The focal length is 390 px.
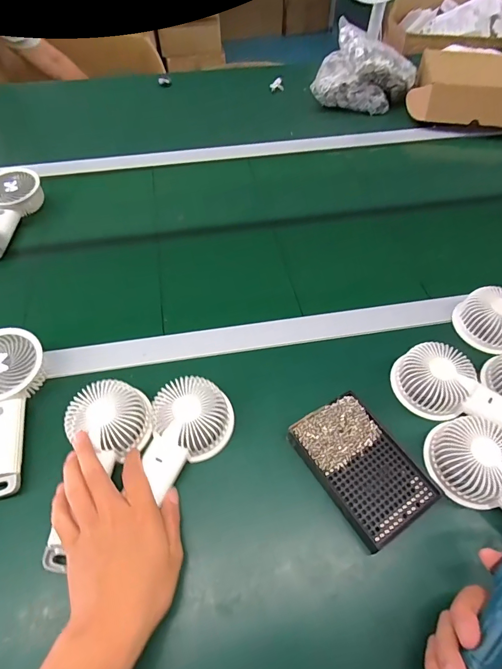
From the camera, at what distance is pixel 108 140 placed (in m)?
1.06

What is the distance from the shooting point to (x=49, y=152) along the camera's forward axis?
1.04m

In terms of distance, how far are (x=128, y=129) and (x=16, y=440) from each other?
0.92m

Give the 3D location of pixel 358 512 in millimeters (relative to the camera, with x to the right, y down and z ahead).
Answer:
(105, 173, 379)

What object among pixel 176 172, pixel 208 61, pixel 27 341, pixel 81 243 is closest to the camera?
pixel 27 341

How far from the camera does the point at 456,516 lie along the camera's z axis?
39.1 centimetres

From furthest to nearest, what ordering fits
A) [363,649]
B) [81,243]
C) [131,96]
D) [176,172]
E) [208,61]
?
[208,61]
[131,96]
[176,172]
[81,243]
[363,649]

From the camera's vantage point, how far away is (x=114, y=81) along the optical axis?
3.233 feet

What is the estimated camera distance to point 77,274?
0.60m

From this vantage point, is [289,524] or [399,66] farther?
[399,66]

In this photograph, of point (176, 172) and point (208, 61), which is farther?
point (208, 61)

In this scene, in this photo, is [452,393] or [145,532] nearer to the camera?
[145,532]

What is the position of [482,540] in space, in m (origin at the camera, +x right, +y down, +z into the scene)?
(0.224, 0.200, 0.376)

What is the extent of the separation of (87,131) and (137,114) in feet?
0.47

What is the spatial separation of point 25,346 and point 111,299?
14.4 centimetres

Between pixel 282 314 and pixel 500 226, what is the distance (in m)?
0.93

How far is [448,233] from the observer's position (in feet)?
3.62

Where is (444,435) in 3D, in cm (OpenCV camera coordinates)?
(20.0, 10.4, 40.2)

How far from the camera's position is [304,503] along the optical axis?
1.320 ft

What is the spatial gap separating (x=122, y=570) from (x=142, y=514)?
1.85 inches

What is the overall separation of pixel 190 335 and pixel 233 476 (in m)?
0.18

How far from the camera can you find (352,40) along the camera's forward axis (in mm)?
794

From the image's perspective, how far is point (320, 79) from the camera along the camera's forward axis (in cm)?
83.4
